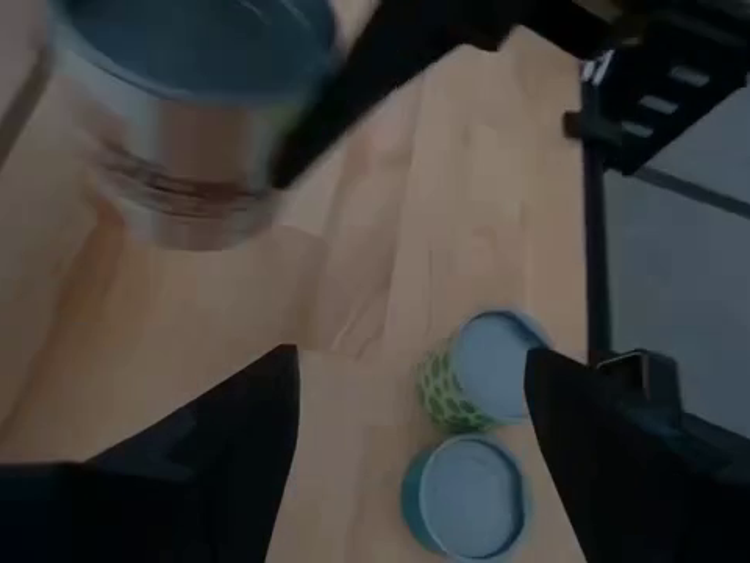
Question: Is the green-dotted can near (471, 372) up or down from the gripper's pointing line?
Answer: Down.

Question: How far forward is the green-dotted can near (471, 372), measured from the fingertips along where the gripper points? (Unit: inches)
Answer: 5.6 inches.

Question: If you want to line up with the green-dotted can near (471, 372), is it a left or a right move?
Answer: Right.

